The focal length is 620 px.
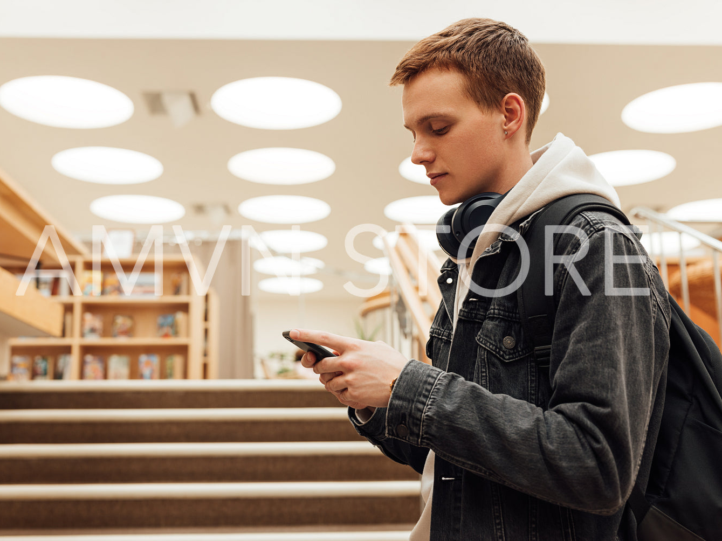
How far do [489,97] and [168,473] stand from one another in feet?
7.98

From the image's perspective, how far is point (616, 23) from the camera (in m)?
4.93

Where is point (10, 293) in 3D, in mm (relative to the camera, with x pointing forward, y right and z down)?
(2917, -1681, 112)

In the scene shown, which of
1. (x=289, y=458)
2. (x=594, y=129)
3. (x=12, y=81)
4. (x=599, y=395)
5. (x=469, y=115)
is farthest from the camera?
(x=594, y=129)

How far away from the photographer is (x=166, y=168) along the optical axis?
7.55 meters

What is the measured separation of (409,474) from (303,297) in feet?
42.2

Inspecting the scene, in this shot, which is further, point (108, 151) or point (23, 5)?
point (108, 151)

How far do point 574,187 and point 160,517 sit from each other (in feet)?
7.60

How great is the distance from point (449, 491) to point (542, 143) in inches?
250

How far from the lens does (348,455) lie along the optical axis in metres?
2.79

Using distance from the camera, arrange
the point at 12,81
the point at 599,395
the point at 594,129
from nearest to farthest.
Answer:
the point at 599,395 → the point at 12,81 → the point at 594,129

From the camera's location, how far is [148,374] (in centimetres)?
663

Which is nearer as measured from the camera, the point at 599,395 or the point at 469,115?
the point at 599,395

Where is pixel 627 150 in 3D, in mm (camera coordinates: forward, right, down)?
(7233, 3074, -1386)

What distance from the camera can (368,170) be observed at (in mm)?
7791

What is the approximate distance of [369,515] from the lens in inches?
101

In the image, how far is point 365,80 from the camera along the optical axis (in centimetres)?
553

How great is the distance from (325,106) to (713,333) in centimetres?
403

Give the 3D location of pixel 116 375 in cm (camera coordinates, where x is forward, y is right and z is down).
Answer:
(653, -262, 113)

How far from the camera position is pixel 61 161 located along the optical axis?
7452 mm

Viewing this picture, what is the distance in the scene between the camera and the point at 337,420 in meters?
3.08

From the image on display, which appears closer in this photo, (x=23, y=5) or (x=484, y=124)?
(x=484, y=124)

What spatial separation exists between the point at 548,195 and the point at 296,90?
229 inches
